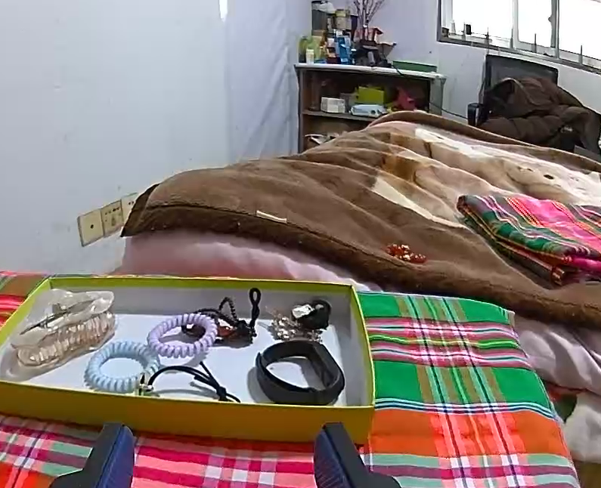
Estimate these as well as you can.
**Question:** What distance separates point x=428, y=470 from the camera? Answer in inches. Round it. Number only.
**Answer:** 10

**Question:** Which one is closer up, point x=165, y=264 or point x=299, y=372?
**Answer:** point x=299, y=372

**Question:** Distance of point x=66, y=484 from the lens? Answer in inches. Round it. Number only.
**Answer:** 3

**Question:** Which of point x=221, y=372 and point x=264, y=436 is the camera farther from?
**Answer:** point x=221, y=372

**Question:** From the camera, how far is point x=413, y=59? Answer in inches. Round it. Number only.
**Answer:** 98

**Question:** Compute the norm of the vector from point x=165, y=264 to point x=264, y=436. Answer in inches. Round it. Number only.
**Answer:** 15

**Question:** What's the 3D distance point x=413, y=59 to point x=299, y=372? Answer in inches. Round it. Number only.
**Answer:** 100

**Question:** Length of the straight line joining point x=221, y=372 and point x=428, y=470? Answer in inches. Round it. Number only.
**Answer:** 6

